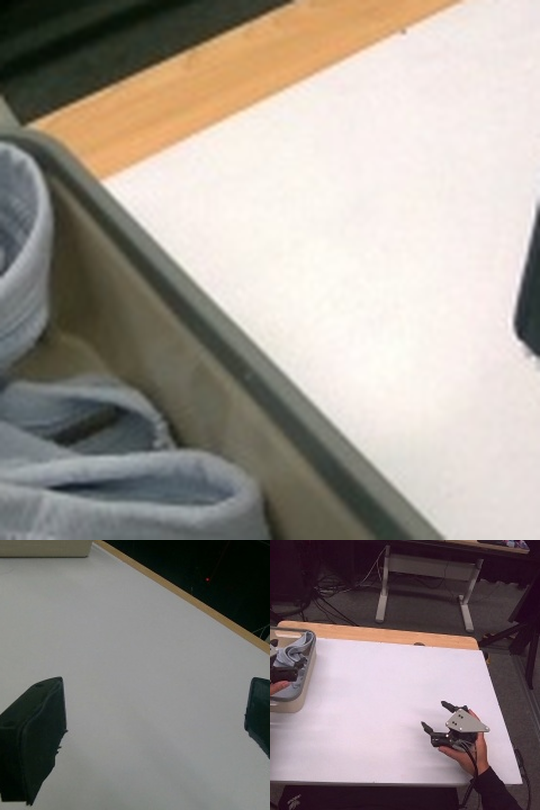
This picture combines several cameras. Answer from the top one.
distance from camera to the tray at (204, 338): 0.187m
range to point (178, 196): 0.354m
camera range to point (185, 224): 0.341m
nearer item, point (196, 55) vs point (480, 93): point (480, 93)
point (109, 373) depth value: 0.275m
